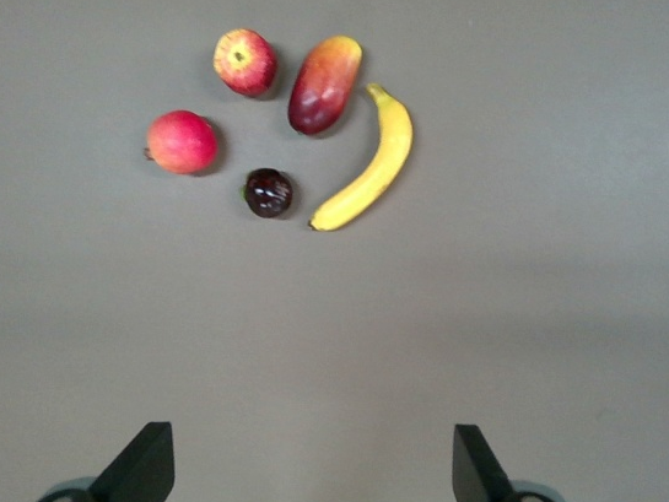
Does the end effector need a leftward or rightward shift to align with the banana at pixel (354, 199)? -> right
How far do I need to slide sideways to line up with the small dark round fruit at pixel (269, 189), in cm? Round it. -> left 8 cm
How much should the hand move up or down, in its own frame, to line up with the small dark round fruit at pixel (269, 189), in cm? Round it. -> up 12 cm
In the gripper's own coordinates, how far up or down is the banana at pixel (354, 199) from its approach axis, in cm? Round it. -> up 11 cm
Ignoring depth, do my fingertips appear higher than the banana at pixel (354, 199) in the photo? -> no
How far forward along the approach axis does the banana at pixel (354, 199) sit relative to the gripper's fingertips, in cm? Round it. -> around 42 cm
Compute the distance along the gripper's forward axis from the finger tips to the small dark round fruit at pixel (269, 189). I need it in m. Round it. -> around 0.42 m
